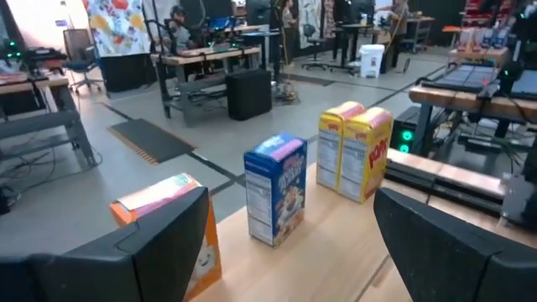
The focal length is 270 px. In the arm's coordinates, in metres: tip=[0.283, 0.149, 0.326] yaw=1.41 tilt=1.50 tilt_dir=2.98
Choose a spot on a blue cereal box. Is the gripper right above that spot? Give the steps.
Blue cereal box: pixel (274, 162)
Spot straight below the gripper: below the image
Gap right in the image: about -0.007 m
Gap up in the image: about 0.161 m
Image right, in the arm's axes = (cos(yaw), sin(yaw)) = (cos(1.41), sin(1.41)) = (0.160, 0.987)
Image up, in the arm's axes = (-sin(yaw), cos(yaw)) = (-0.987, 0.160)
Move = gap right * image right + gap up * image up = -0.007 * (0.160, 0.987) + 0.161 * (-0.987, 0.160) = (-0.160, 0.019) m
Target = tip + move = (0.283, 0.149) + (-0.160, 0.019) = (0.123, 0.168) m
Distance to move = sqrt((-0.160)^2 + 0.019^2) = 0.161 m
Lined up (within 0.02 m)? 0.161 >= 0.02, so no
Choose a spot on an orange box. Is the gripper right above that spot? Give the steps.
Orange box: pixel (132, 205)
Spot straight below the gripper: below the image
Gap right in the image: about -0.120 m
Gap up in the image: about 0.086 m
Image right, in the arm's axes = (cos(yaw), sin(yaw)) = (cos(1.41), sin(1.41)) = (0.160, 0.987)
Image up, in the arm's axes = (-sin(yaw), cos(yaw)) = (-0.987, 0.160)
Move = gap right * image right + gap up * image up = -0.120 * (0.160, 0.987) + 0.086 * (-0.987, 0.160) = (-0.104, -0.105) m
Target = tip + move = (0.283, 0.149) + (-0.104, -0.105) = (0.179, 0.044) m
Distance to move = sqrt((-0.104)^2 + (-0.105)^2) = 0.148 m
Lined up (within 0.02 m)? 0.148 >= 0.02, so no
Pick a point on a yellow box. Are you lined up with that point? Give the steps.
Yellow box: pixel (367, 128)
Spot straight below the gripper: below the image
Gap right in the image: about 0.116 m
Gap up in the image: about 0.246 m
Image right, in the arm's axes = (cos(yaw), sin(yaw)) = (cos(1.41), sin(1.41)) = (0.160, 0.987)
Image up, in the arm's axes = (-sin(yaw), cos(yaw)) = (-0.987, 0.160)
Move = gap right * image right + gap up * image up = 0.116 * (0.160, 0.987) + 0.246 * (-0.987, 0.160) = (-0.224, 0.154) m
Target = tip + move = (0.283, 0.149) + (-0.224, 0.154) = (0.059, 0.303) m
Distance to move = sqrt((-0.224)^2 + 0.154^2) = 0.272 m
Lined up (within 0.02 m)? 0.272 >= 0.02, so no
